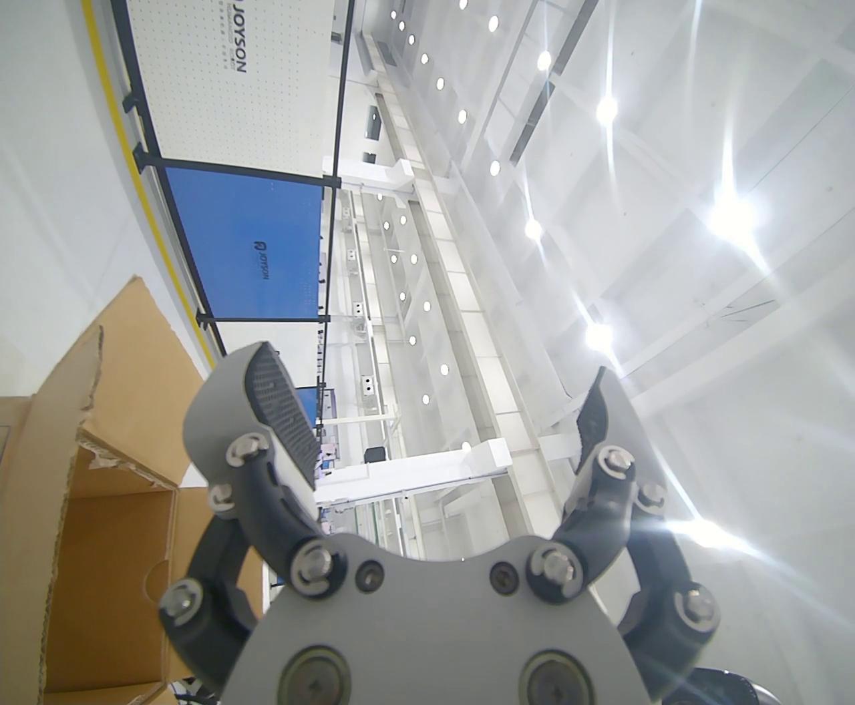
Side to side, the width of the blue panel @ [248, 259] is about 3.0ft.
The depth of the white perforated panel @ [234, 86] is 5.2ft.
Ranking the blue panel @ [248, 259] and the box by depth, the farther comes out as the blue panel.
